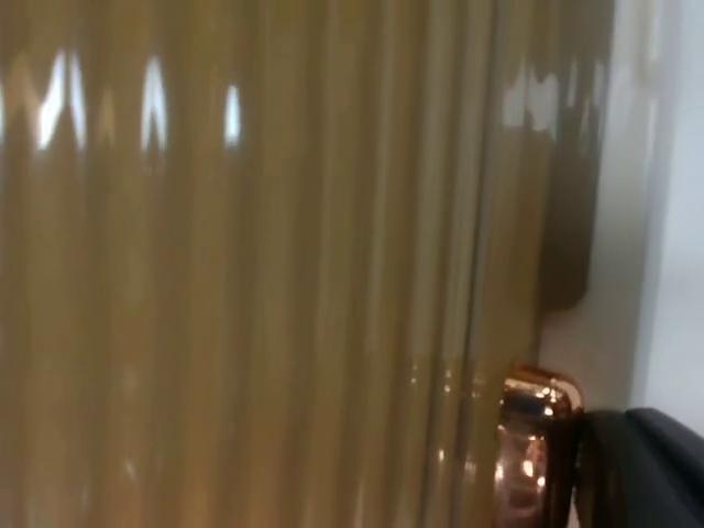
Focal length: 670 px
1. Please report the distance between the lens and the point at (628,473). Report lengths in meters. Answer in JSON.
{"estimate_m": 0.094}
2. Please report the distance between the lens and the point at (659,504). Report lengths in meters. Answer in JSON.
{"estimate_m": 0.086}
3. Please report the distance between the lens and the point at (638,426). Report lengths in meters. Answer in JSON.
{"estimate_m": 0.110}
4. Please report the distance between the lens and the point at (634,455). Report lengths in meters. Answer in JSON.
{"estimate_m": 0.099}
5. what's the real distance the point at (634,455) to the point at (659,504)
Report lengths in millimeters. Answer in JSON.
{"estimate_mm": 13}
